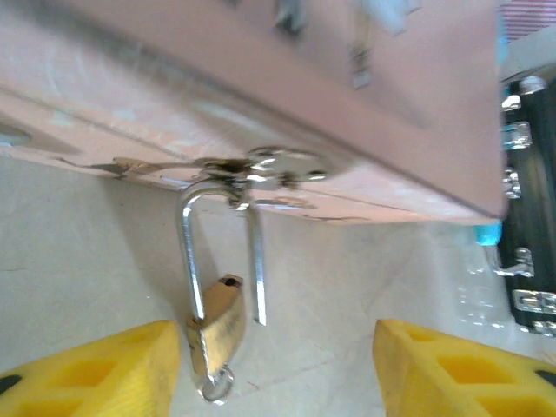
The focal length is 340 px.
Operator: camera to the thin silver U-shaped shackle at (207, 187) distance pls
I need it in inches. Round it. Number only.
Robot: 3
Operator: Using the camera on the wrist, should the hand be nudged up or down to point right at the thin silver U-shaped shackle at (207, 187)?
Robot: up
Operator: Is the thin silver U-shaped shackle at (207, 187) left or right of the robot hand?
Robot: left
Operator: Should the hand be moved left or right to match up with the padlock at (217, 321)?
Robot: left
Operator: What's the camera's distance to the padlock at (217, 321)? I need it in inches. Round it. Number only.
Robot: 5
